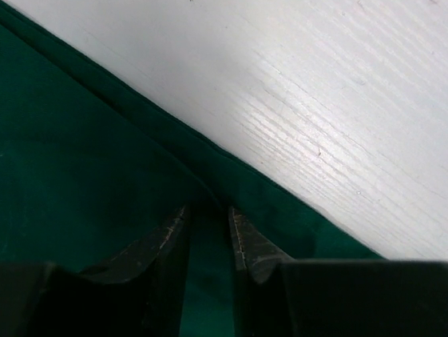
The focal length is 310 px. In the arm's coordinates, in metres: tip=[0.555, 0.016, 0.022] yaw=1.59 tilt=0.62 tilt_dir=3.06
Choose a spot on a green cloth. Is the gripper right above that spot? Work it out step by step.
Green cloth: pixel (81, 165)
Spot straight below the gripper: (208, 210)
Error right in the image ≈ -0.060 m
Error up in the image ≈ 0.023 m
Image right, in the arm's axes = (cos(yaw), sin(yaw)) = (cos(1.59), sin(1.59)) = (-0.019, 1.000)
Image up, in the arm's axes = (-sin(yaw), cos(yaw)) = (-1.000, -0.019)
Move = error right × image right + error up × image up = -0.060 × (-0.019, 1.000) + 0.023 × (-1.000, -0.019) = (-0.022, -0.060) m
Goal = tip + move = (0.555, 0.016) + (-0.022, -0.060) = (0.533, -0.044) m
Length of the move = √((-0.022)² + (-0.060)²) = 0.064 m
Lined up (within 0.02 m)? 0.064 ≥ 0.02, so no
